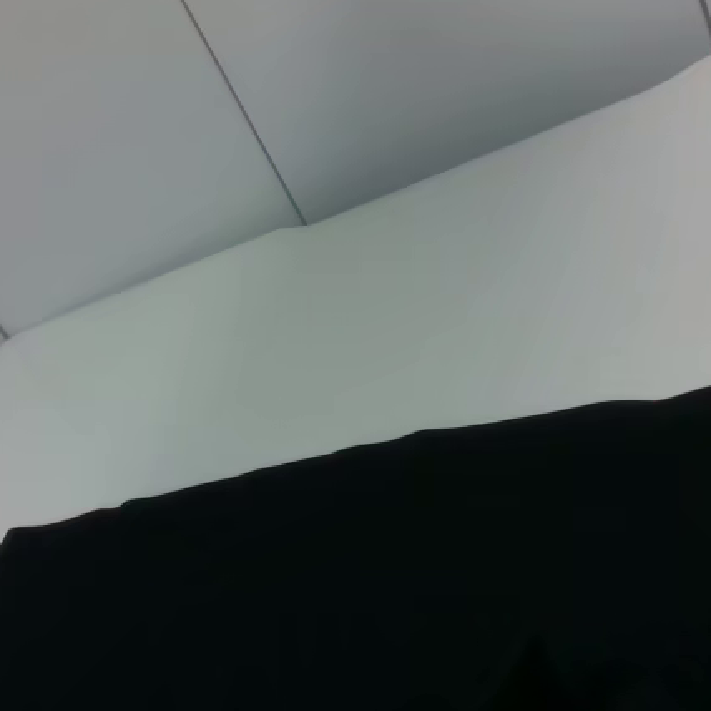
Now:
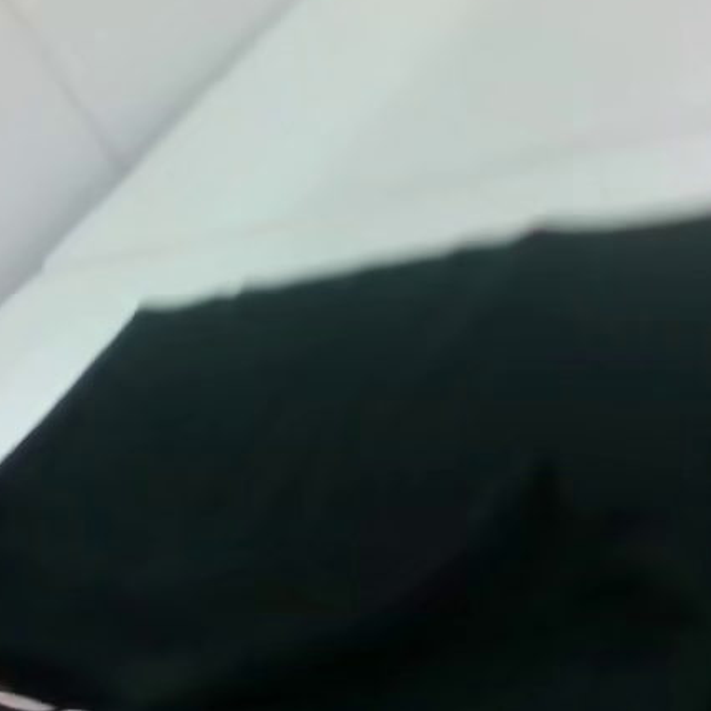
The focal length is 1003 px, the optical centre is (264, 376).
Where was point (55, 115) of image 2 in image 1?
out of view
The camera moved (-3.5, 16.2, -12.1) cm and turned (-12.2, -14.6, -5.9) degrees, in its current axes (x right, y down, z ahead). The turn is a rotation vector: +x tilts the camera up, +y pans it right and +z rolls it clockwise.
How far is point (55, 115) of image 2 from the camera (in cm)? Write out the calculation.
Same point in image 1: out of view, so can't triangulate
Depth by eye ≈ 108.5 cm
